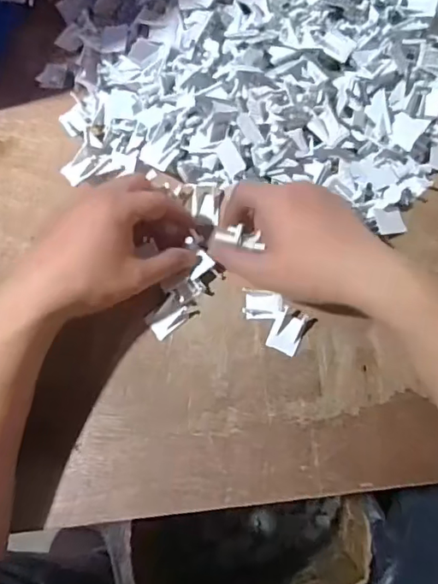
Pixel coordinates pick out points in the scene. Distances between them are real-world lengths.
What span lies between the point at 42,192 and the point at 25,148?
0.171 feet

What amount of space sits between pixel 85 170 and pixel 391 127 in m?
0.275

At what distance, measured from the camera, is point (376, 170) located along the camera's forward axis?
42.1 centimetres

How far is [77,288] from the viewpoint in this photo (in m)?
0.356

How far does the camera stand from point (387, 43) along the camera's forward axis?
16.58 inches

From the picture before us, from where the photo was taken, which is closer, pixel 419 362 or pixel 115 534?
pixel 419 362

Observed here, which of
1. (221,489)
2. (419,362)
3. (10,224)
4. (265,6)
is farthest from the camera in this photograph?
(10,224)

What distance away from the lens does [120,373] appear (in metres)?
0.413

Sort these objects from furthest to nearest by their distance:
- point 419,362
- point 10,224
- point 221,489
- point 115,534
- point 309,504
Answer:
point 309,504
point 115,534
point 10,224
point 221,489
point 419,362

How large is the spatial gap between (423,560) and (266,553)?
38.2cm

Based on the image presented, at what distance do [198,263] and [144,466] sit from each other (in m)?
0.157

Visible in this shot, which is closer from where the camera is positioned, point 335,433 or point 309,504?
point 335,433

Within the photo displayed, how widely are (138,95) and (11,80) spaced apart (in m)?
0.181

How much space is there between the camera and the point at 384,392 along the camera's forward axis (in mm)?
387

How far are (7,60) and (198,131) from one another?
0.834ft

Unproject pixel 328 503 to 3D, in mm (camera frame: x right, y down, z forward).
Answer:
(184, 349, 893)

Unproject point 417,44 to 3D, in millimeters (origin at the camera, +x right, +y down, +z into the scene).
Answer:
(183, -229, 443)

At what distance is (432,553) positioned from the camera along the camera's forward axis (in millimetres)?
550

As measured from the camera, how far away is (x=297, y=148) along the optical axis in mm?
426

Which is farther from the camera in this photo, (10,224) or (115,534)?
(115,534)

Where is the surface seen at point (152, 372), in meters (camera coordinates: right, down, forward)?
(-0.051, 0.061, 0.413)

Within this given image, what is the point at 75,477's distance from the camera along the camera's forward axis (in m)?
0.393

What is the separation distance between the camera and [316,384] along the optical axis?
396 millimetres
